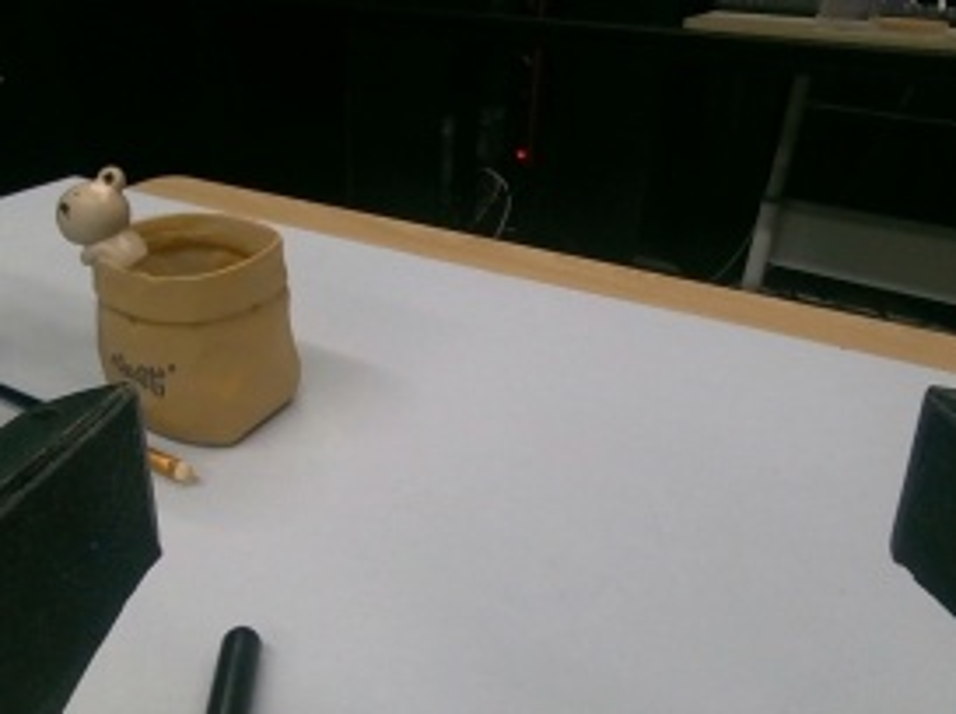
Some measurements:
Question: Estimate the tan bag-shaped cup's real width, not how big it looks in the image. In cm, please. Tell me briefly.
Answer: I'd say 7.7 cm.

